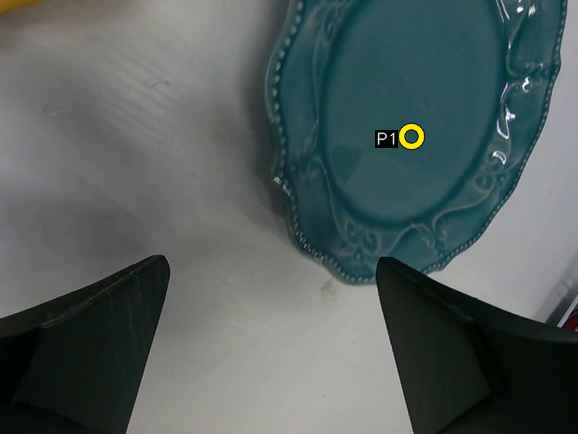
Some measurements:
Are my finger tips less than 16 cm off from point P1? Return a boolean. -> true
